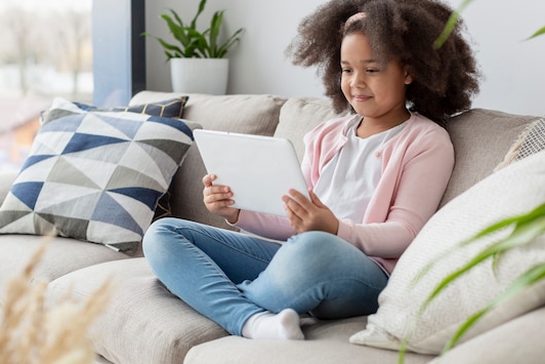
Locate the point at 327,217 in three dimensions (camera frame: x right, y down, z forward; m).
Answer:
(0.11, 0.07, 1.66)

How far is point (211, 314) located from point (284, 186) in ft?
1.00

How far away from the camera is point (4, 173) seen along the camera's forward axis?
2.59m

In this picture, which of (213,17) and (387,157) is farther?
(213,17)

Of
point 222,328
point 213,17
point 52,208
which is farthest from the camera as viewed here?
point 213,17

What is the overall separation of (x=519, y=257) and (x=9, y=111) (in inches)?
105

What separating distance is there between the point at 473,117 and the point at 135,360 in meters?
0.96

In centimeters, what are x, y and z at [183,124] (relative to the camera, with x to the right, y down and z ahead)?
(-27, -18, 247)

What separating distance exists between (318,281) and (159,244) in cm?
42

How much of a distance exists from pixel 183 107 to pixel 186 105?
0.11ft

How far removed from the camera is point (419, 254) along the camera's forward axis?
1.35m

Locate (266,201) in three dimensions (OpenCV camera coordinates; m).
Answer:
(-0.01, 0.04, 1.75)

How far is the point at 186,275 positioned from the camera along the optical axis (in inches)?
66.7

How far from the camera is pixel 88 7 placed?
3.45 meters

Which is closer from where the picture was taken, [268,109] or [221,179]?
[221,179]

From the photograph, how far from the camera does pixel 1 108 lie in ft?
10.9

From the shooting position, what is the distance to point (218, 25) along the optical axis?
323 centimetres

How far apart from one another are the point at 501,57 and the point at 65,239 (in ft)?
4.38

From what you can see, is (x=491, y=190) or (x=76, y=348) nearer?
(x=76, y=348)

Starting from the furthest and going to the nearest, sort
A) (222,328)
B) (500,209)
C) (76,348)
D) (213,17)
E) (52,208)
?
1. (213,17)
2. (52,208)
3. (222,328)
4. (500,209)
5. (76,348)

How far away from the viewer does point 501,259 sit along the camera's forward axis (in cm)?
117

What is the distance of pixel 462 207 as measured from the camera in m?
1.34

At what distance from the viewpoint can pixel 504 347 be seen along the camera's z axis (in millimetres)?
1002
